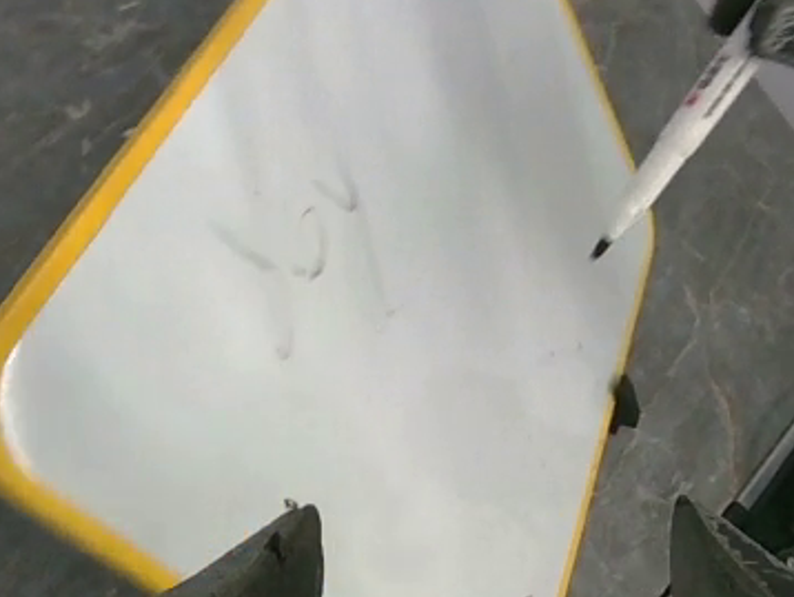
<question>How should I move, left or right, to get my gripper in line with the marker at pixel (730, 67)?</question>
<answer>Looks like right.</answer>
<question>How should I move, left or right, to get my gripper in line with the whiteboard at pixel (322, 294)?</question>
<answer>Looks like left.</answer>
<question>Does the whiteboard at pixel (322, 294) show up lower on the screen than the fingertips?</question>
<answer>No.</answer>
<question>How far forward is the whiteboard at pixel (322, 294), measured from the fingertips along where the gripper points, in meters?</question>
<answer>Estimated 0.114 m.</answer>
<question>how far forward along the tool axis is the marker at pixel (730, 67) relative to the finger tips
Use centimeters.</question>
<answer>Around 12.1 cm forward.</answer>
